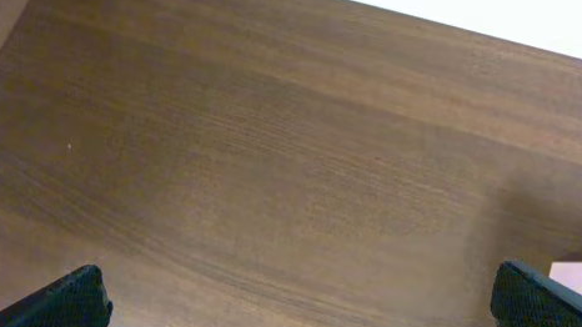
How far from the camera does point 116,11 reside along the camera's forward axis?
59.6cm

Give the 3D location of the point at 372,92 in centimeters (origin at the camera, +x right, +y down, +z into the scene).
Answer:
(10.9, -9.4, 53.4)

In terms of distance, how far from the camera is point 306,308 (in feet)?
1.566

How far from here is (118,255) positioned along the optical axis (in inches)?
20.09

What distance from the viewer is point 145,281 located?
500 mm

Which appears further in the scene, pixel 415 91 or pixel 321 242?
pixel 415 91

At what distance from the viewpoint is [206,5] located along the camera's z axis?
0.587 m

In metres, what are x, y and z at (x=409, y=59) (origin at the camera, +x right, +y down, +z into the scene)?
(0.161, -0.142, 0.541)

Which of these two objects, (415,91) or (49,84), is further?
(49,84)

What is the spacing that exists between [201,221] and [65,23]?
1.212 ft

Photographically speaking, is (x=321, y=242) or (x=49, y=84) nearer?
(x=321, y=242)

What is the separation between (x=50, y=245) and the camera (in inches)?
20.49

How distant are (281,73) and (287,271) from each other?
0.851 feet

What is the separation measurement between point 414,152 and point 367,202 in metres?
0.088

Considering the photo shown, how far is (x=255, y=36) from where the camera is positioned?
1.862 ft

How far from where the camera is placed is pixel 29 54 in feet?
1.939

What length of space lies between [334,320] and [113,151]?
0.353 m

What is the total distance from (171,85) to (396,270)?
380 mm

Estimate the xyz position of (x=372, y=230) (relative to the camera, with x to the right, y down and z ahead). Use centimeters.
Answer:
(9.9, 8.0, 49.2)

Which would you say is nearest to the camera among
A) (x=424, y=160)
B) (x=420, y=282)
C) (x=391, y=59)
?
(x=420, y=282)

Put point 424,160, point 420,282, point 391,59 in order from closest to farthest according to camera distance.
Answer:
point 420,282 → point 424,160 → point 391,59

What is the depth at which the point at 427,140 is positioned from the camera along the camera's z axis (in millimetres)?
512

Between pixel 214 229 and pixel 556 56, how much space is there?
50.5cm
